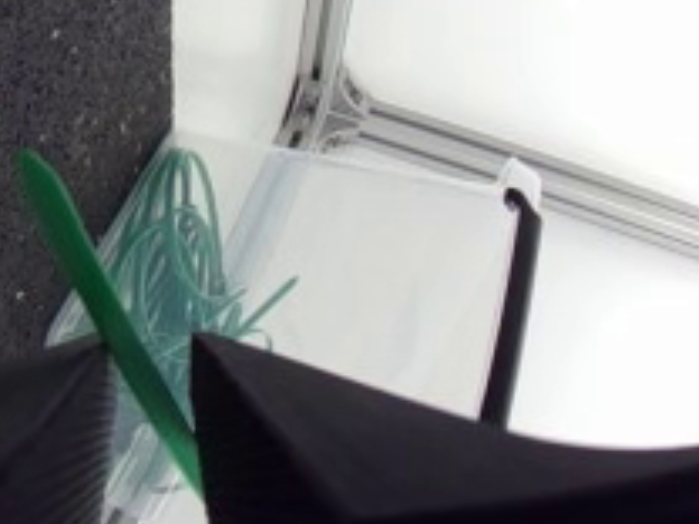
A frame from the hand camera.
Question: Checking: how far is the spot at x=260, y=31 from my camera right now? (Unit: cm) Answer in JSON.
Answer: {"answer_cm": 55.6}

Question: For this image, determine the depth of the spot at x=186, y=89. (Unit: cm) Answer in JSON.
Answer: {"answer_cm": 41.0}

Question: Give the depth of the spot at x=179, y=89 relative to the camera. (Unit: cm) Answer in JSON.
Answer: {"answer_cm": 39.7}

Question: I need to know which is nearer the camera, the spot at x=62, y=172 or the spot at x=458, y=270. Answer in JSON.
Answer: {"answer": "spot at x=62, y=172"}

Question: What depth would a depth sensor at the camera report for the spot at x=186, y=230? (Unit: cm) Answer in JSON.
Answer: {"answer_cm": 32.7}

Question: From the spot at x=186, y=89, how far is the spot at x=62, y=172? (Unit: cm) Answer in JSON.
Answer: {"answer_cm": 16.9}

